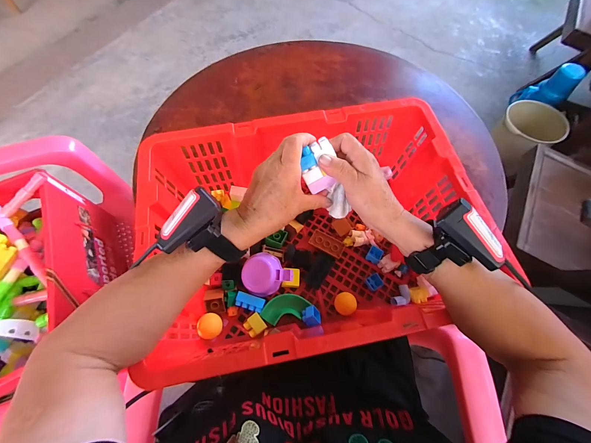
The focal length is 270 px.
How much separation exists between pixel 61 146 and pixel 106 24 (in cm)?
145.8

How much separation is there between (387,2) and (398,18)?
0.144 meters

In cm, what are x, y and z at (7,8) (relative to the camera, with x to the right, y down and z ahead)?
(-162.8, -120.7, 152.3)

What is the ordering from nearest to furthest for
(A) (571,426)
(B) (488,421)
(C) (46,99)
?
(A) (571,426)
(B) (488,421)
(C) (46,99)

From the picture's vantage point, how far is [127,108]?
1.364 metres

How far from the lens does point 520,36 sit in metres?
1.490

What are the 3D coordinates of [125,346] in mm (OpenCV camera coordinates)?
(-158, 116, 255)

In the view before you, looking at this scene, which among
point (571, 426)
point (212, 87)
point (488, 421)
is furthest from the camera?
point (212, 87)

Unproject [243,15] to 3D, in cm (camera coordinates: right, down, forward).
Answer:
(-31.4, -125.2, 163.1)

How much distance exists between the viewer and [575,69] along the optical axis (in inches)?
37.90

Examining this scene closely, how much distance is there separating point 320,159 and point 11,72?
1.922m

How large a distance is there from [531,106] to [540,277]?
29.24 inches

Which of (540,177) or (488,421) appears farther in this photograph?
(540,177)

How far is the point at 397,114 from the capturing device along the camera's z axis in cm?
46.3

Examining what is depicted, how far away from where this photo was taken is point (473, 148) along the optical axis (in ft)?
2.041

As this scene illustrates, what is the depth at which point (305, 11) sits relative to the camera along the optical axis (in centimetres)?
159.8

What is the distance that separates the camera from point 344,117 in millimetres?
446

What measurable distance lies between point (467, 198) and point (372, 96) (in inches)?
16.06

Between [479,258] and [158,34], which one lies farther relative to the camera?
[158,34]

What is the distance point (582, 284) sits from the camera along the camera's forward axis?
0.721 meters

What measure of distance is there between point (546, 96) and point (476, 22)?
83.2cm

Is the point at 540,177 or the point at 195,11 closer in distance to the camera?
the point at 540,177

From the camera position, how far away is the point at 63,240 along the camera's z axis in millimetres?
475
